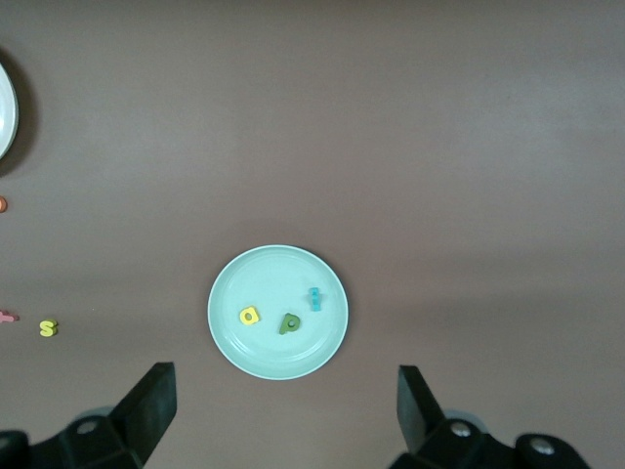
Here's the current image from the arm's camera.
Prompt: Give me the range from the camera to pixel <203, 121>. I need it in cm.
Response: Estimated at 52.0 cm.

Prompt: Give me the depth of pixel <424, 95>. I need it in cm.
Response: Roughly 51.2 cm from the viewpoint.

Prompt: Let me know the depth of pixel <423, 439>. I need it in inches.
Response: It's roughly 4.5 in from the lens.

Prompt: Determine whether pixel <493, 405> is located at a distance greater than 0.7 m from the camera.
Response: No.

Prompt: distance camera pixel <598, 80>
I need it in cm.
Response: The depth is 50.7 cm.

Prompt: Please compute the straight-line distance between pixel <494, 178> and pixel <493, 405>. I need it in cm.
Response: They're about 34.4 cm apart.

